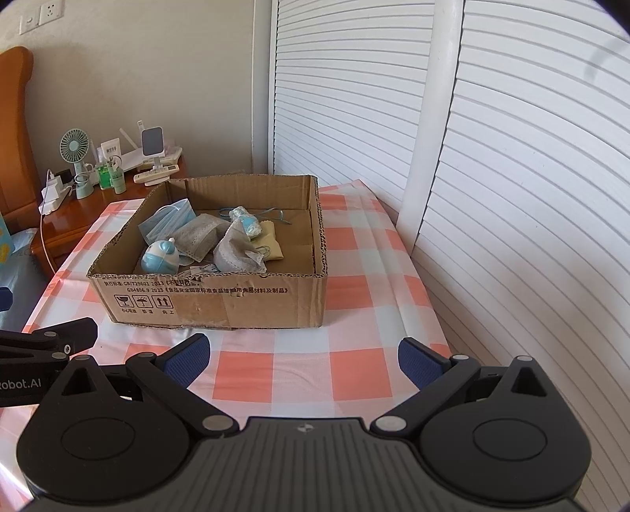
Checking the surface at (235, 229) against the surface at (118, 294), the farther from the camera turns out to be the surface at (235, 229).
The image puts the surface at (408, 50) at a depth of 357 millimeters.
The distance from the camera to the surface at (130, 184) is 693 millimeters.
The scene depth at the surface at (197, 267) is 340 millimeters.
The distance of the surface at (197, 267) from the surface at (551, 167) is about 421 millimeters.
The estimated distance from the surface at (235, 229) to the surface at (319, 394) is 199 millimeters.
From the lens, the surface at (319, 394) is about 247 millimeters away.
The z-distance from the camera to the surface at (551, 167) is 212 millimeters.
